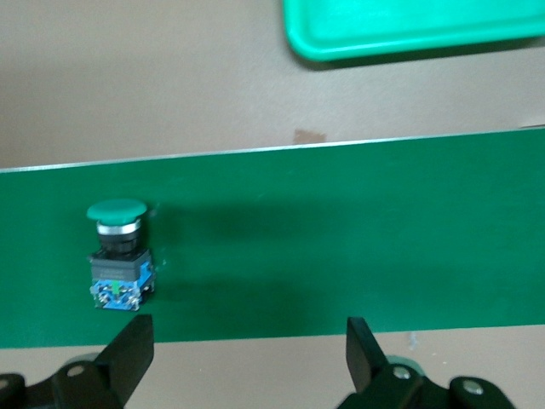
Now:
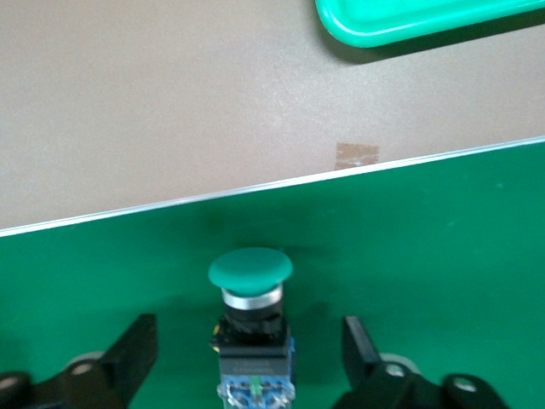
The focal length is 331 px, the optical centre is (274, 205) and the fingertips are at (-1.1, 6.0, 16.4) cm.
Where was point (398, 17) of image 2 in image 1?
[347, 40]
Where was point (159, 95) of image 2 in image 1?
[164, 79]
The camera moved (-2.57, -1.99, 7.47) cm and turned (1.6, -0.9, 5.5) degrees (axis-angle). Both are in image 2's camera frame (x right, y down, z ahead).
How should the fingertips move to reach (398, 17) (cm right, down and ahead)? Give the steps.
In image 1: (347, 40)
Lens distortion: small
With the camera's turn undone = (347, 40) rotated by (-1.6, 0.9, -5.5) degrees = (336, 44)
Parallax in x = 336 - 398 = -62 px
Pixels from centre = 336 - 274 = 62 px
Depth = (focal length × move right - pixels from centre × move ahead) / parallax = (331 × (-2.57) - 62 × 7.47) / (-62) = (-850.67 - 463.14) / (-62) = -1313.81 / (-62) = 21.2 cm
Right of the camera ≈ 8.0 cm
Down from the camera ≈ -12.3 cm
Offset = (right, down, depth) - fingertips = (8.0, -12.3, 21.2) - (-1.1, 6.0, 16.4) = (9.1, -18.3, 4.8) cm
If I closed now, would that point be between the fingertips? no
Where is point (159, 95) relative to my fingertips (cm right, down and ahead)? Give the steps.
In image 1: (164, 79)
Lens distortion: small
With the camera's turn undone = (164, 79) rotated by (-1.6, 0.9, -5.5) degrees = (160, 101)
Parallax in y = 101 - 95 = 6 px, too small to triangulate
Estimated depth ≈ 23.0 cm
Right of the camera ≈ -8.1 cm
Down from the camera ≈ -7.8 cm
Offset = (right, down, depth) - fingertips = (-8.1, -7.8, 23.0) - (-1.1, 6.0, 16.4) = (-7.0, -13.8, 6.6) cm
If I closed now, would that point be between the fingertips? no
